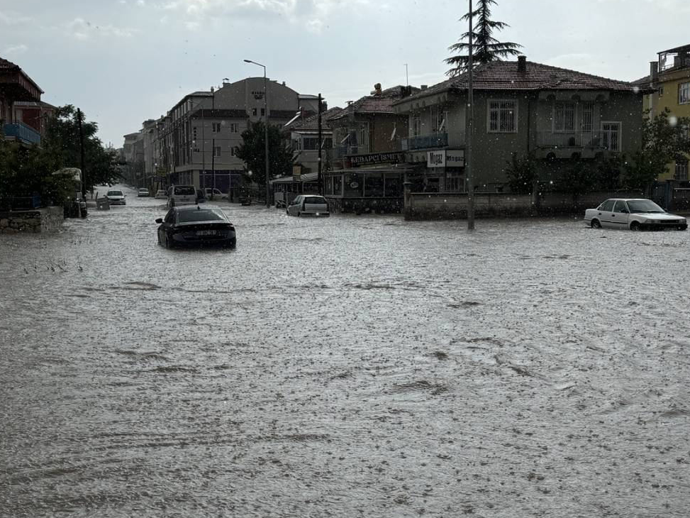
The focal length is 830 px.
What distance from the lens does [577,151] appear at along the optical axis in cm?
4875

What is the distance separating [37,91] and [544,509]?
182 ft

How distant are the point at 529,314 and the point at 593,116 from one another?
1645 inches

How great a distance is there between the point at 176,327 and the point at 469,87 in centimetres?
2555

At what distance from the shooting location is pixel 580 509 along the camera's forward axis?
475 centimetres

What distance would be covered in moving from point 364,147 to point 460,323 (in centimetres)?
5504

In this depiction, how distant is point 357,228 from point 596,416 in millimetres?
30783

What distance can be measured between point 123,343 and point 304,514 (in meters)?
5.77

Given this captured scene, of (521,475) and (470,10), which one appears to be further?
(470,10)

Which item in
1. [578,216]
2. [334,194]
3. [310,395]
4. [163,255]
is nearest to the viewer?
[310,395]

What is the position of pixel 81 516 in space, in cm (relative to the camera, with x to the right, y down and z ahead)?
(-148, 145, 466)

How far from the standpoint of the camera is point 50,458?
18.6 feet

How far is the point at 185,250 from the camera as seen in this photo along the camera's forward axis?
2435 centimetres

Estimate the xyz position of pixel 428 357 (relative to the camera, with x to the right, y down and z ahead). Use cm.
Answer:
(91, 107, 904)

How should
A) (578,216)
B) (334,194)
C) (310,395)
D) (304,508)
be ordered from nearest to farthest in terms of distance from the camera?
(304,508) → (310,395) → (578,216) → (334,194)

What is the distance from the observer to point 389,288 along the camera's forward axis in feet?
50.0

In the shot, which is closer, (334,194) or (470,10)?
(470,10)

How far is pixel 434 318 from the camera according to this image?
38.2 ft

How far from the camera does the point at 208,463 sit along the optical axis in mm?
5572

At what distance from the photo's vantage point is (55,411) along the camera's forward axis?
689 cm

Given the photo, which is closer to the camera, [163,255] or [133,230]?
[163,255]

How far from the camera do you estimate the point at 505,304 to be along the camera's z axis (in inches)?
509

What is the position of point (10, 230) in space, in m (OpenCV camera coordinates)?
(-12.70, -1.09, 31.57)
